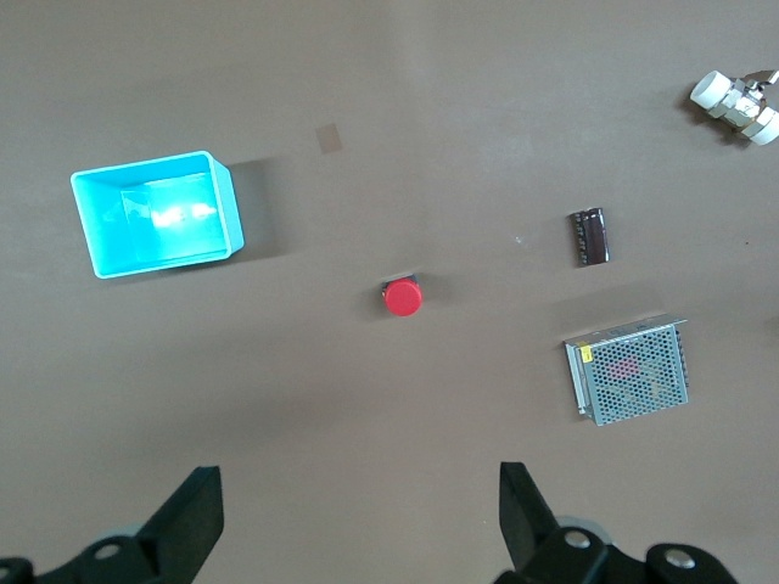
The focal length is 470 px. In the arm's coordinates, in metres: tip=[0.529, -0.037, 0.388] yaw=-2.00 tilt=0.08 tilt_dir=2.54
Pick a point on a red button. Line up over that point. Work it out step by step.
Red button: at (402, 292)
Spot straight below the gripper: (387, 305)
Gap right in the picture ≈ 0.015 m
Gap up in the picture ≈ 0.013 m
Picture right, in the arm's axes = (cos(yaw), sin(yaw)) = (cos(-2.00), sin(-2.00)) = (-0.416, -0.909)
Picture up, in the arm's axes = (-sin(yaw), cos(yaw)) = (0.909, -0.416)
Move = gap right * picture right + gap up * picture up = 0.015 * (-0.416, -0.909) + 0.013 * (0.909, -0.416) = (0.006, -0.019) m
New position = tip + move = (0.529, -0.037) + (0.006, -0.019) = (0.535, -0.056) m
Length of the move = sqrt(0.006^2 + (-0.019)^2) = 0.01992 m
Lined up before the move (within 0.02 m)? 0.01992 < 0.02, so yes
